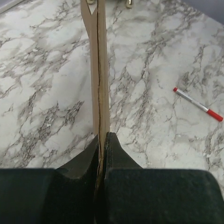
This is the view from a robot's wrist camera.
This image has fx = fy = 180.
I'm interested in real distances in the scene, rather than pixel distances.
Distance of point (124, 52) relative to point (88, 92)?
The distance separating point (88, 92) and point (124, 52) is roughly 16.5 cm.
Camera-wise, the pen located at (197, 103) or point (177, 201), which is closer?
Out of the pen located at (197, 103) and point (177, 201), closest to the camera is point (177, 201).
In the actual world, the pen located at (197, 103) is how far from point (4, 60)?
The estimated distance from point (4, 60) to the pen located at (197, 103) is 47.7 cm.
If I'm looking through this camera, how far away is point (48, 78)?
The camera sees point (48, 78) at a depth of 42.5 cm.
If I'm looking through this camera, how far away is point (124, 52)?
Point (124, 52) is at a depth of 50.0 cm.
